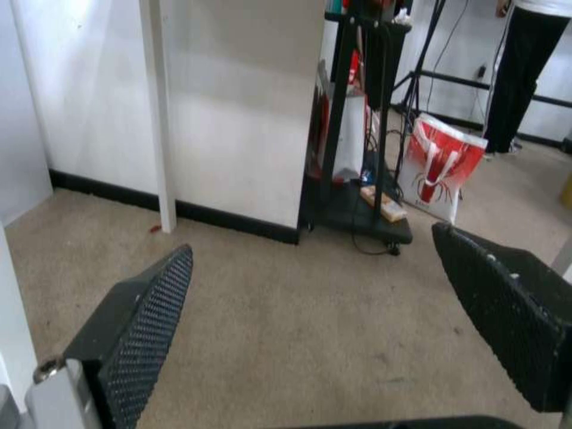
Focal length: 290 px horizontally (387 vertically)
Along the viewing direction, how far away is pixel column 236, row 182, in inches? Roughly 38.1 in.
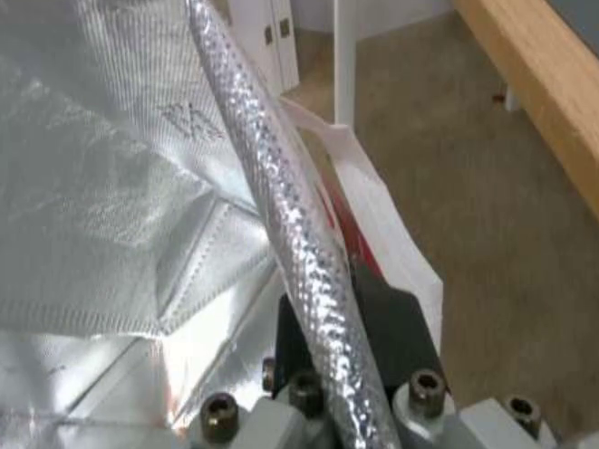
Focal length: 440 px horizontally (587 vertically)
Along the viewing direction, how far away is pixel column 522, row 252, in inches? Roughly 41.4 in.
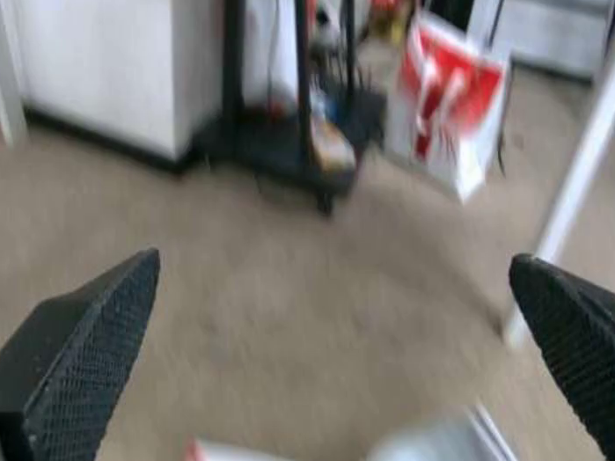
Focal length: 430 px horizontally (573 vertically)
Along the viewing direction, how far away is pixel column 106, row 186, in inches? Roughly 38.2 in.
